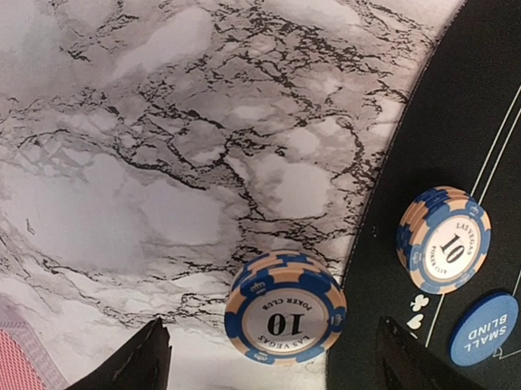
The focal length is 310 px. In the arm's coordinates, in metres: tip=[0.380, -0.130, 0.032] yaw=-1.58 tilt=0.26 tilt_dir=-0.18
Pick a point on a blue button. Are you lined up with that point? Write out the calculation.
Blue button: pixel (487, 324)
Where the gripper would land: (271, 337)
Error right in the picture ≈ 0.116 m
Error up in the picture ≈ -0.031 m, ignoring height (the point only appears above the landing spot because of the viewpoint)
Picture right, in the arm's axes = (cos(yaw), sin(yaw)) = (cos(-1.58), sin(-1.58)) = (-0.009, -1.000)
Picture up, in the arm's axes = (-sin(yaw), cos(yaw)) = (1.000, -0.009)
Move = error right × picture right + error up × picture up = 0.116 × (-0.009, -1.000) + (-0.031) × (1.000, -0.009) = (-0.032, -0.116) m
Goal = tip + move = (0.380, -0.130) + (-0.032, -0.116) = (0.348, -0.246) m
Distance to move = √((-0.032)² + (-0.116)²) = 0.120 m
Lined up (within 0.02 m)? 0.120 ≥ 0.02, so no
